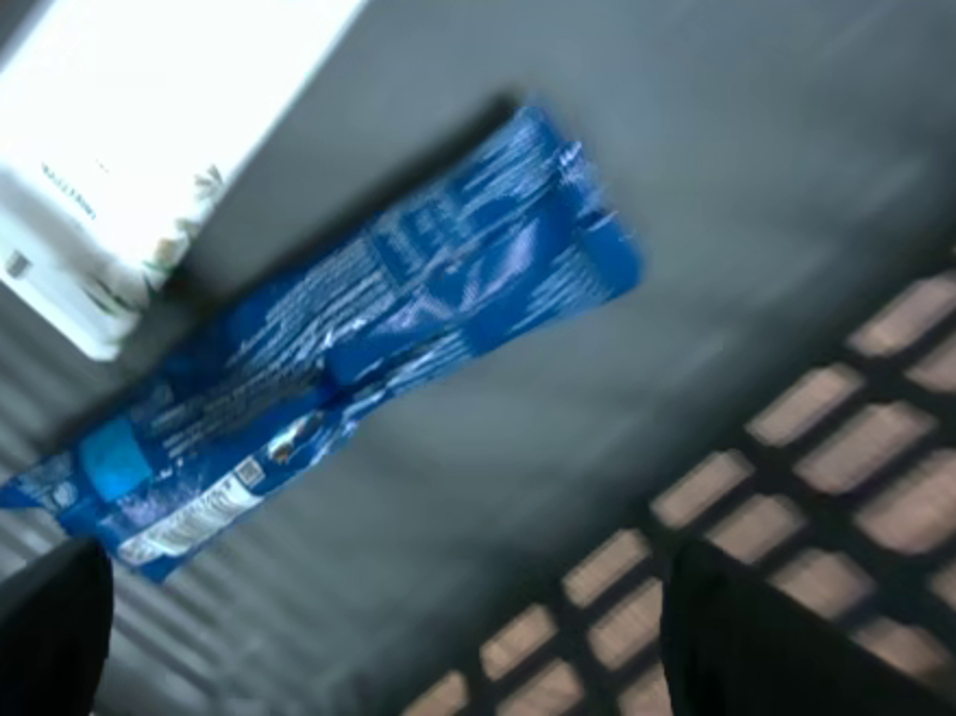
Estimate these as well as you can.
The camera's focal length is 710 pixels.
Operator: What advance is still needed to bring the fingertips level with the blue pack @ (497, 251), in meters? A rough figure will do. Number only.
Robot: 0.11
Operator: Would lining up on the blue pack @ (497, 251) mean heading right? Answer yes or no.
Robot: Yes.
